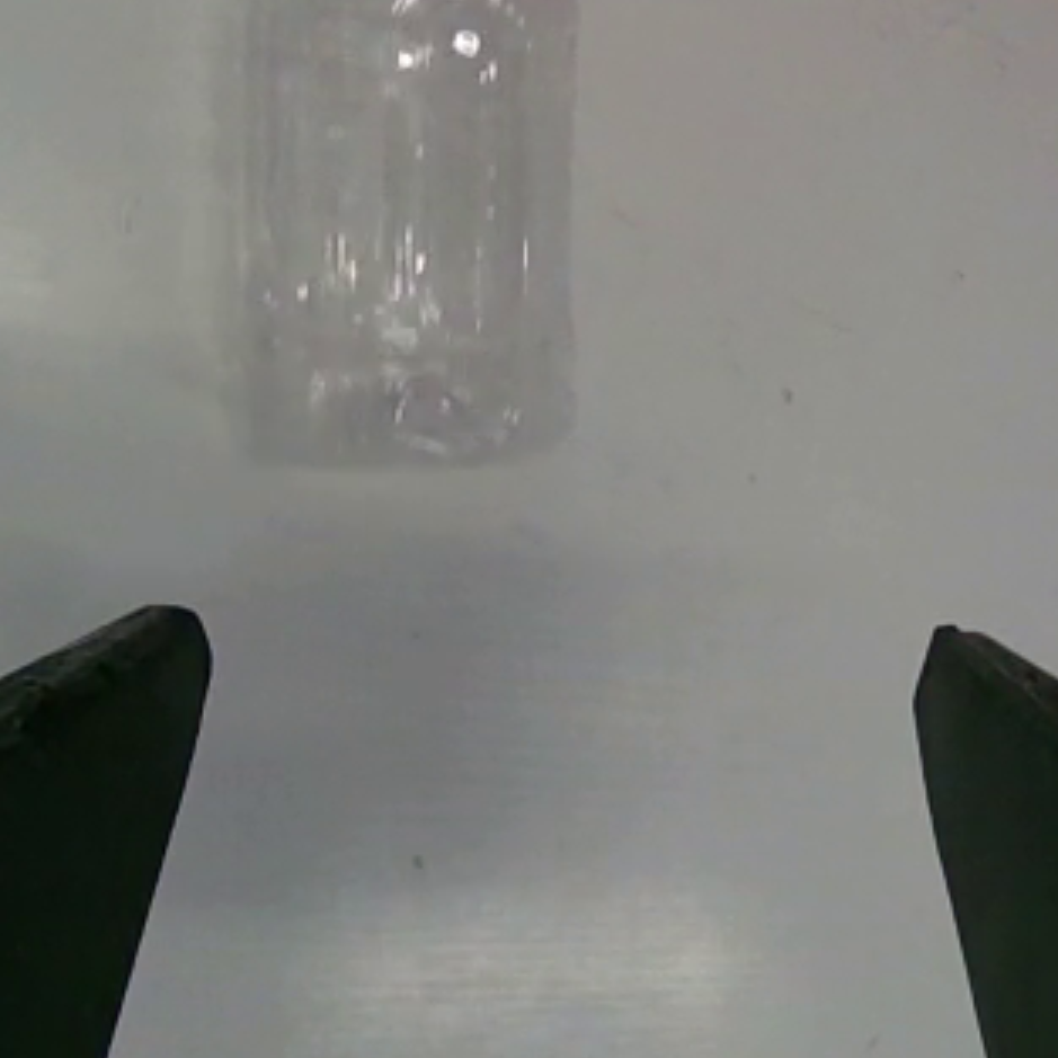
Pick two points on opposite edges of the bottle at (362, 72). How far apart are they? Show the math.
Real size: about 7.6 cm
Opposite edges: (231, 72), (572, 72)
Apparent size = 572 - 231 = 341 px
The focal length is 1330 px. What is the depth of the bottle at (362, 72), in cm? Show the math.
Distance = focal length * real size / apparent size = 1330 * 7.6 / 341 = 29.6 cm
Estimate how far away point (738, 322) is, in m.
0.325
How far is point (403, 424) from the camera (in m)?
0.286
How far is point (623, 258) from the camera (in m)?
0.308
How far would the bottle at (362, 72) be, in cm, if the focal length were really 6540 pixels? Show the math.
Distance = focal length * real size / apparent size = 6540 * 7.6 / 341 = 145.8 cm
